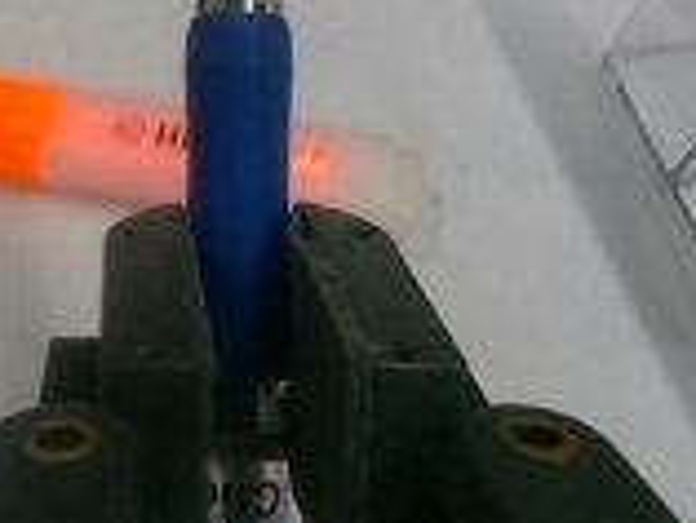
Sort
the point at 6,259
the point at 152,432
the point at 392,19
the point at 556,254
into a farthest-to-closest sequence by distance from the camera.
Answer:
1. the point at 392,19
2. the point at 556,254
3. the point at 6,259
4. the point at 152,432

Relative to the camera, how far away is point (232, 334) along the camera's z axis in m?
0.090

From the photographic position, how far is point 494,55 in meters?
0.256

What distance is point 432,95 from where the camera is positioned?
0.245 metres

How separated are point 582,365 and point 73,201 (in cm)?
11.3

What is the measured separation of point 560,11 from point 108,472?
23.3cm

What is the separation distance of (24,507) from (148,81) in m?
0.183

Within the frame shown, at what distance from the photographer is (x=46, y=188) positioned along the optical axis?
20.2 cm

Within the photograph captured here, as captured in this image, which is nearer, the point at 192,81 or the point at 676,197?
the point at 192,81

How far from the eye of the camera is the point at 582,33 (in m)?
0.267

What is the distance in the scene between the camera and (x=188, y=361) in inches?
2.80

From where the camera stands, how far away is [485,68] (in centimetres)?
25.3

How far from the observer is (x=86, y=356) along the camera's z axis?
0.084 metres

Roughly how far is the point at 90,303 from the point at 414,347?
133 millimetres

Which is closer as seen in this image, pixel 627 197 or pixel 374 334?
pixel 374 334

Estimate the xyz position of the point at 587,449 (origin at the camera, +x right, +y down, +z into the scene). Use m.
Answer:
(0.016, 0.013, 0.072)

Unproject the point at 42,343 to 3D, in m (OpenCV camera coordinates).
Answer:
(-0.062, 0.017, 0.188)

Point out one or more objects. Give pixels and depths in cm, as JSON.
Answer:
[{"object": "blue pen", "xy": [237, 126], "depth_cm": 8.5}, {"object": "highlighter", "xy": [148, 148], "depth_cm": 20.2}]
